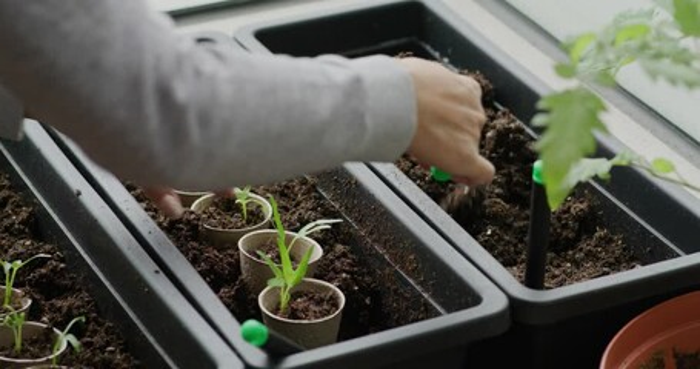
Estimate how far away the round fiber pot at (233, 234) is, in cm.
153.6
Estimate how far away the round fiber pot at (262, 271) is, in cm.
148.6
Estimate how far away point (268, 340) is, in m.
1.220
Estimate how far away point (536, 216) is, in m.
1.359
